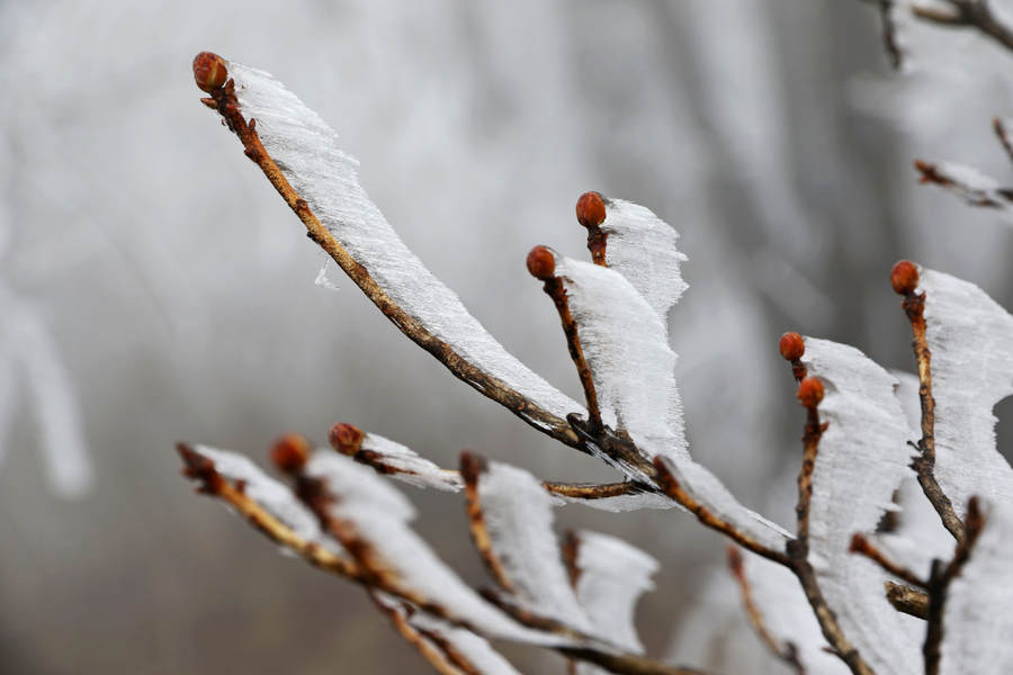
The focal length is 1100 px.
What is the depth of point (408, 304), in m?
0.21
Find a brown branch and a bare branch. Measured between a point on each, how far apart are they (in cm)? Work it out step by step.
Brown branch: pixel (367, 281), depth ≈ 20.9 cm
Bare branch: pixel (924, 359), depth ≈ 20.8 cm
Difference across the image ≈ 10.7 cm
Depth difference = 20.9 - 20.8 = 0.1 cm
Straight-line distance = √(difference across the image² + depth difference²) = √(10.7² + 0.1²) = 10.7 cm
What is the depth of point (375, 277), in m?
0.21
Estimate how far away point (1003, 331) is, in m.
0.21
